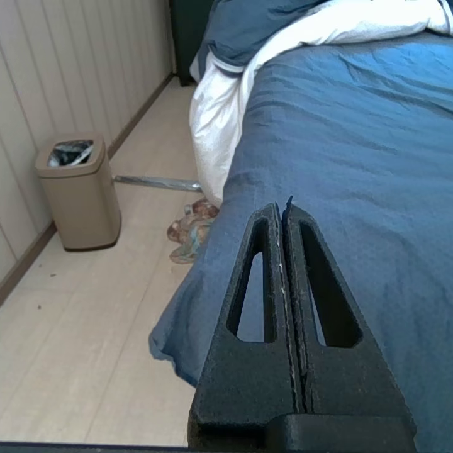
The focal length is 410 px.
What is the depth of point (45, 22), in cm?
102.7
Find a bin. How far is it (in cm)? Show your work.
Location: (77, 184)
Edges: (65, 135), (92, 249)
Size in pixels = √((92 - 65)² + (249 - 135)²) = 117 px
Real size ≈ 29.7 cm
Distance from the camera = focal length · real size / size in pixels = 410 · 29.7 / 117 = 104.1 cm
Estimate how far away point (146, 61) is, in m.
1.647
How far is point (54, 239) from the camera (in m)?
1.082
